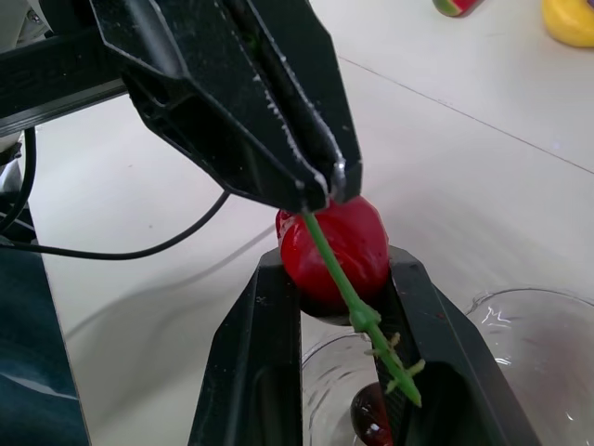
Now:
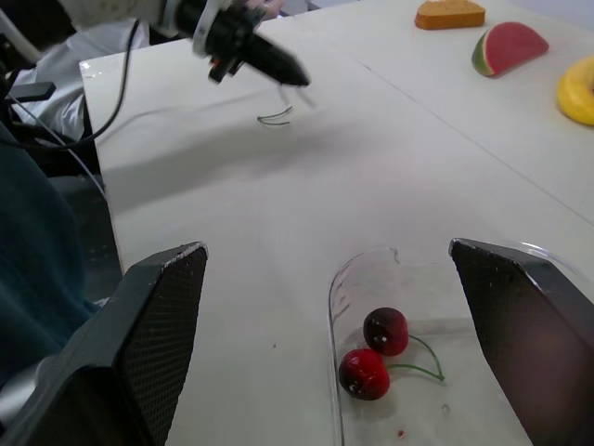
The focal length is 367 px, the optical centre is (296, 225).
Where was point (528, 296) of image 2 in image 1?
on the gripper
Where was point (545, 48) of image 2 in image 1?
out of view
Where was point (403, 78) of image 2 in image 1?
[356, 46]
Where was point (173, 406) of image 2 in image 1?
on the gripper
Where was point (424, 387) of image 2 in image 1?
out of view
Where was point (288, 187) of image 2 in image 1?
[244, 226]
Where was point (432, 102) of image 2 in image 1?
[394, 69]
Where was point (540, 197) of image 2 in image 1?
[547, 164]
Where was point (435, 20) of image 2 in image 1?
out of view
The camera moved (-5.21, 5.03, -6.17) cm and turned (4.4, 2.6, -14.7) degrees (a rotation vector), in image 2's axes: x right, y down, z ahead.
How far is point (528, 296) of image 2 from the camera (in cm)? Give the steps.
Same point in image 1: it moves with the camera, so can't triangulate
Estimated depth ≈ 6.9 cm
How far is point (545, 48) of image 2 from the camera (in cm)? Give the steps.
Same point in image 1: out of view, so can't triangulate
Estimated depth ≈ 53.5 cm
